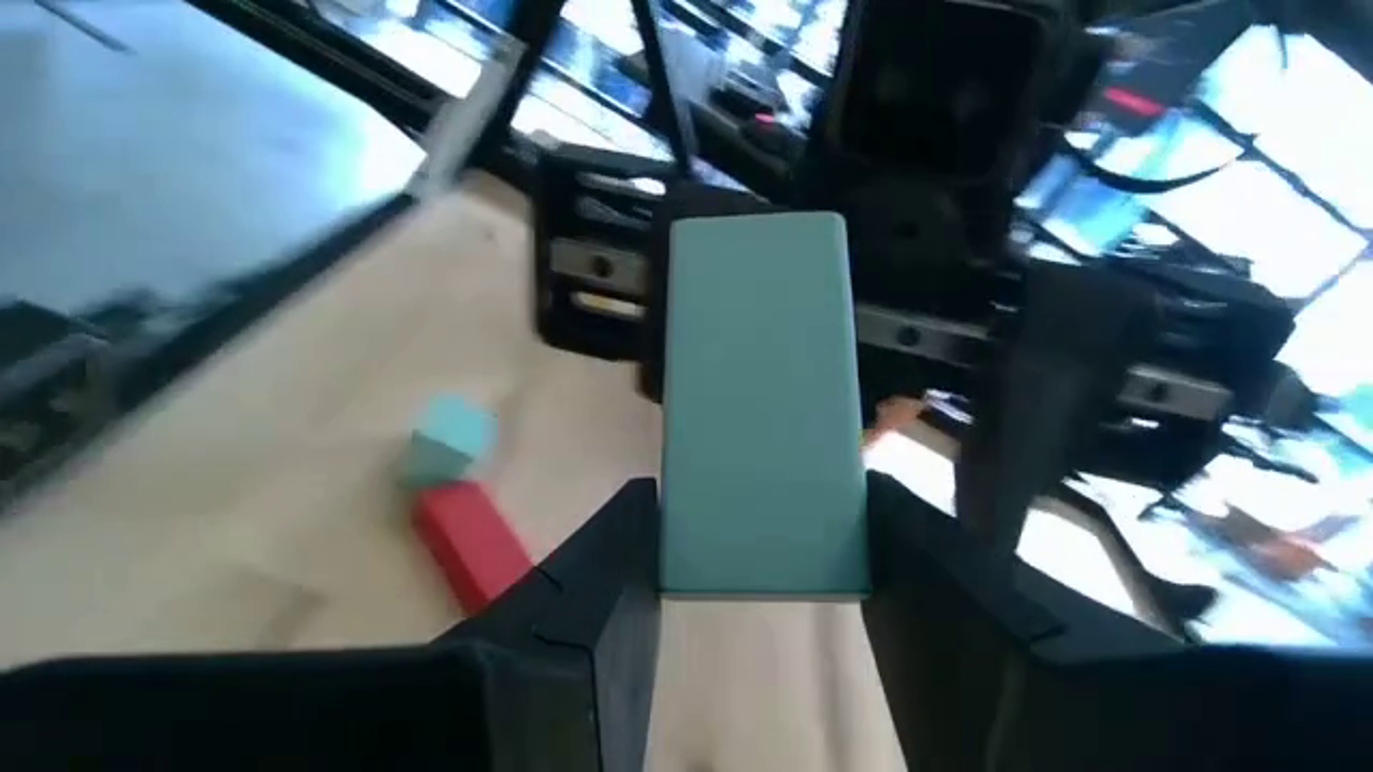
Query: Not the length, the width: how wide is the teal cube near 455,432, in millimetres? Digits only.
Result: 27
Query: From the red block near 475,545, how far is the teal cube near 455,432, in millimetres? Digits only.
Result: 50
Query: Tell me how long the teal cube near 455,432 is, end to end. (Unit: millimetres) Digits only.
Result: 39
